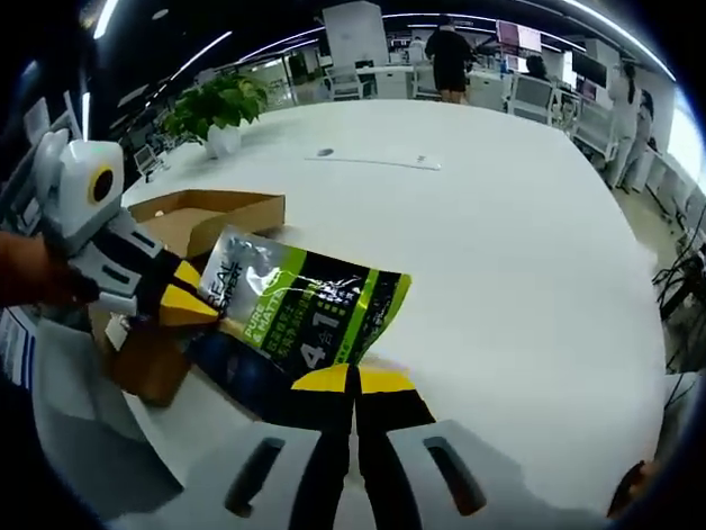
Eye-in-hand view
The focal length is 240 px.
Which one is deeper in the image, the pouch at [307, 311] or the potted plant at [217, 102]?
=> the potted plant
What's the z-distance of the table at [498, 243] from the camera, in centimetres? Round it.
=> 25 centimetres
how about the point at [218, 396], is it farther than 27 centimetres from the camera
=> no
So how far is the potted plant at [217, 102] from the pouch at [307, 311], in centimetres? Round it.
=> 74 centimetres
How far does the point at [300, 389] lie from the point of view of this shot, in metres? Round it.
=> 0.08 metres
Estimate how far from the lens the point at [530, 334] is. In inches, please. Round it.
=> 7 inches
